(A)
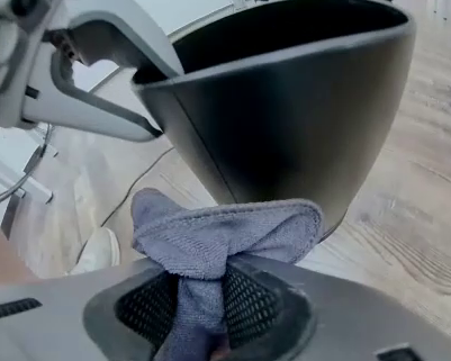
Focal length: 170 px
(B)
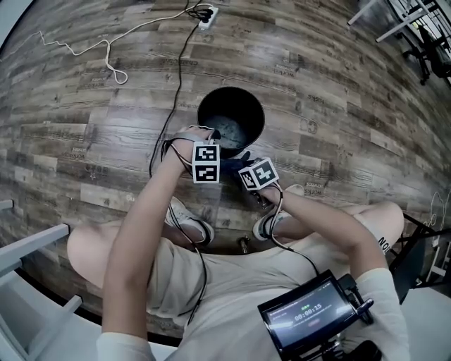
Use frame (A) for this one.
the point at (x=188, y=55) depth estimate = 7 in.
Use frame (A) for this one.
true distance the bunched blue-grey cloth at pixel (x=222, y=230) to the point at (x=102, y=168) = 26 in.
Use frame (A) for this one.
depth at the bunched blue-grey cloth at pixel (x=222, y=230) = 4 in.
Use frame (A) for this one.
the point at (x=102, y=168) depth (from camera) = 22 in.
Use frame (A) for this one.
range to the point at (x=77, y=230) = 16 in.
